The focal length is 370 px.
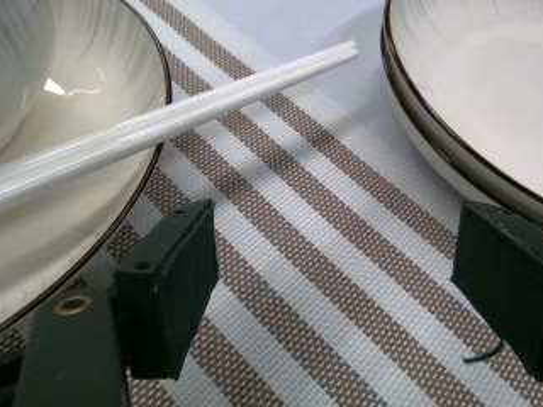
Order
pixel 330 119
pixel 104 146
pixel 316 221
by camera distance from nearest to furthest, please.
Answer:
pixel 104 146
pixel 316 221
pixel 330 119

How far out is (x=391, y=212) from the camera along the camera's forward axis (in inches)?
5.76

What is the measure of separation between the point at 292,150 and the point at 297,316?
7.1 cm

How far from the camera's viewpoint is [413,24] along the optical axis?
170 mm

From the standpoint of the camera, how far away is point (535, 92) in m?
0.173

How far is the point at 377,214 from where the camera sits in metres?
0.146

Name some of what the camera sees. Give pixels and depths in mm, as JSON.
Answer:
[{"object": "striped placemat", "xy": [309, 246], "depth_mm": 138}]

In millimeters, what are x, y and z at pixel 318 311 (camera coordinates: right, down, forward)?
(16, 37, 126)

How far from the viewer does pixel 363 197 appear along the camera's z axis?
0.490 feet

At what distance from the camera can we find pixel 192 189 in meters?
0.149

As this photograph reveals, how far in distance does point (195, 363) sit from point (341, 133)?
11.1cm

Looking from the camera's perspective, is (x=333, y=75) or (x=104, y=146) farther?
(x=333, y=75)

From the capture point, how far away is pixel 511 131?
15.8 cm

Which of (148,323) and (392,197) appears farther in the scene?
(392,197)

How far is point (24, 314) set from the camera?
9.4 cm

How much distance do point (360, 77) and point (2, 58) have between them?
146 millimetres

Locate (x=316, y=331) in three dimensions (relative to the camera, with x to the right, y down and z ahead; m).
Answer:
(0.015, 0.043, 0.123)

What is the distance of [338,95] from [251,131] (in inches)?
1.89
